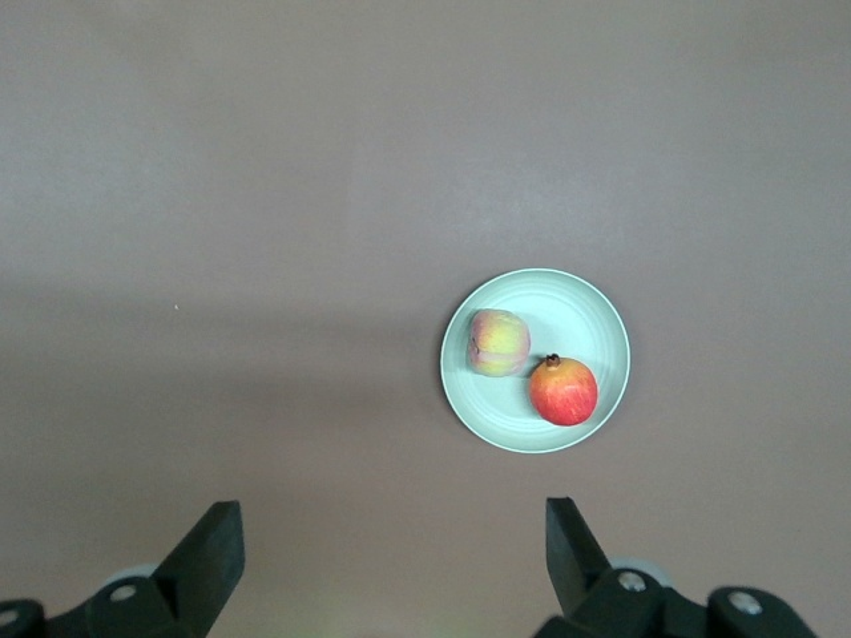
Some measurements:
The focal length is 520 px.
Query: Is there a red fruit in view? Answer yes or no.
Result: Yes.
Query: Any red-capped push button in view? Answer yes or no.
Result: No.
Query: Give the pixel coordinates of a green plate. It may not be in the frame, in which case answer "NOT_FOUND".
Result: (573, 313)
